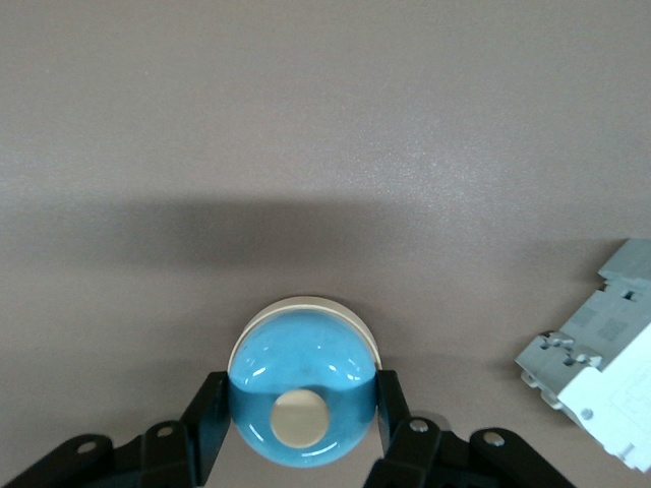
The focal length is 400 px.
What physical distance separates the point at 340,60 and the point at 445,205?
0.237 ft

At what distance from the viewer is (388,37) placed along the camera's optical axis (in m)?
0.15

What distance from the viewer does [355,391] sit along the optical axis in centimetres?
13.6

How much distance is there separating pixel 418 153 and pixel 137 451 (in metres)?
0.14

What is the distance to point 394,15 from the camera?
0.507 ft

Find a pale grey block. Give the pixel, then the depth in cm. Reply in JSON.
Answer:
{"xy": [602, 356], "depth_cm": 13.7}

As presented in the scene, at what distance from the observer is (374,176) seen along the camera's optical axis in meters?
0.16

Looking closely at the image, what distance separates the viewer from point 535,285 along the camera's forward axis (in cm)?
16.4

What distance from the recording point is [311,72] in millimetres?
157

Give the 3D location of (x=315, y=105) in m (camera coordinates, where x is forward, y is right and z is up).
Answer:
(0.159, -0.005, 0.057)

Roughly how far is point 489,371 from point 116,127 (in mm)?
189

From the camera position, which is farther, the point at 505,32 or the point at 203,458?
the point at 505,32

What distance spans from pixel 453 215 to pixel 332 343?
73mm

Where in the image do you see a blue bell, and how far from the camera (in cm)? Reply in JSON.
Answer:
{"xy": [302, 402], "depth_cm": 12.8}

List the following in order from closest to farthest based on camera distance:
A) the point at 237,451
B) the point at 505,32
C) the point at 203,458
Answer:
the point at 203,458
the point at 505,32
the point at 237,451

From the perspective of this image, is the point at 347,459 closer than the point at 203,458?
No

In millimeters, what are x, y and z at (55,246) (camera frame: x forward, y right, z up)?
(168, -118, 0)

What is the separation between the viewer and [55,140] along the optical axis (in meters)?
0.16

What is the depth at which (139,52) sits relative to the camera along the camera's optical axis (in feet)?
0.52
